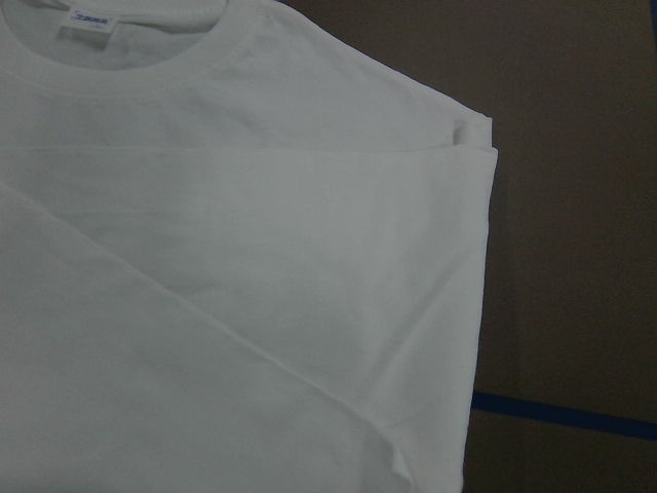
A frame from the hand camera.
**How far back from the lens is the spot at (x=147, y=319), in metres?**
0.245 m

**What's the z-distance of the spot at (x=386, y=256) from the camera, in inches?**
11.2 in

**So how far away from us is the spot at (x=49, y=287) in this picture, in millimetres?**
242 mm

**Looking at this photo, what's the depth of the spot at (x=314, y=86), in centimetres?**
32.6 cm

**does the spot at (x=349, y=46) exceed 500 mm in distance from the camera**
no

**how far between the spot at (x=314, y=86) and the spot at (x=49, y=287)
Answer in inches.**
8.0 in

